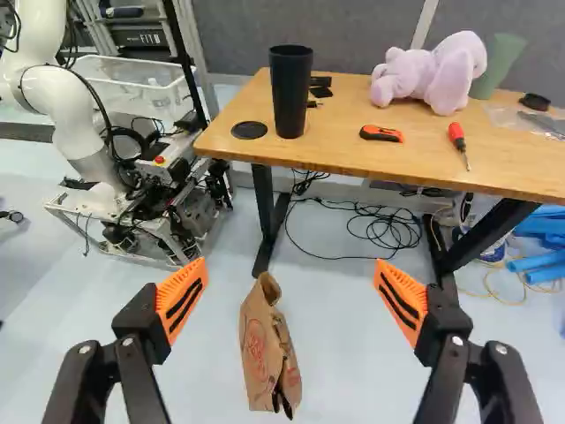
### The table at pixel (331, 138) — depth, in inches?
The depth is 20.3 in.

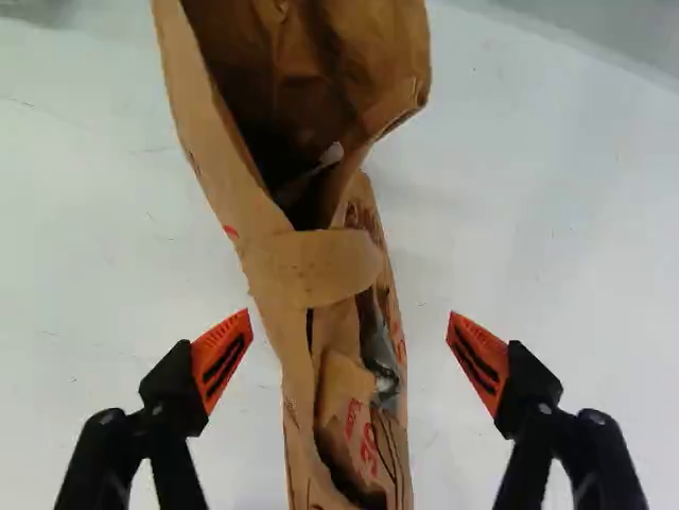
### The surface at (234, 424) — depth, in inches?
The depth is 16.9 in.

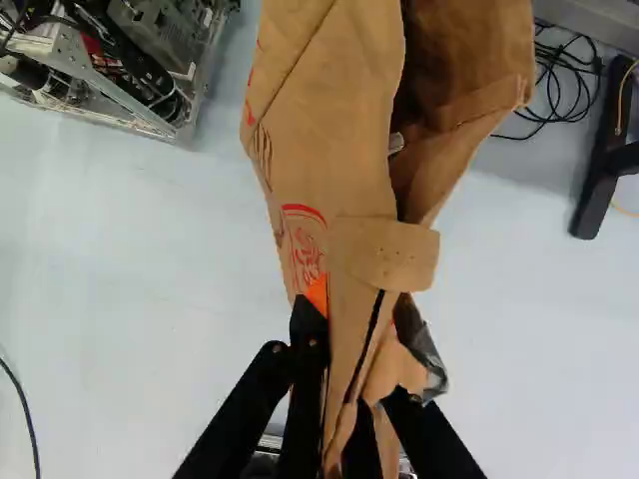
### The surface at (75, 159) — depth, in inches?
The depth is 27.9 in.

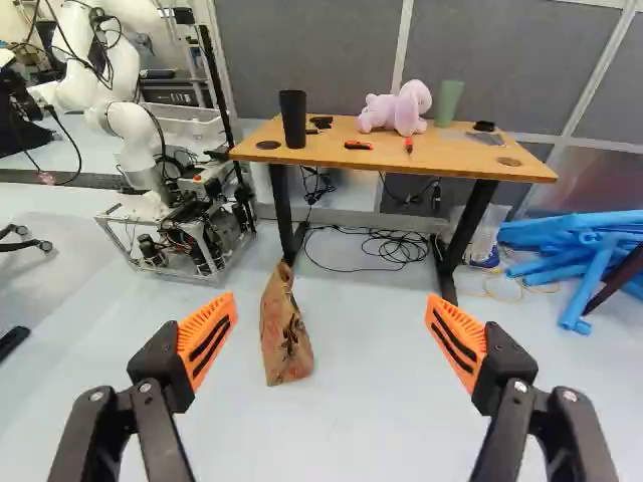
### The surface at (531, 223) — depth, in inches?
The depth is 53.0 in.

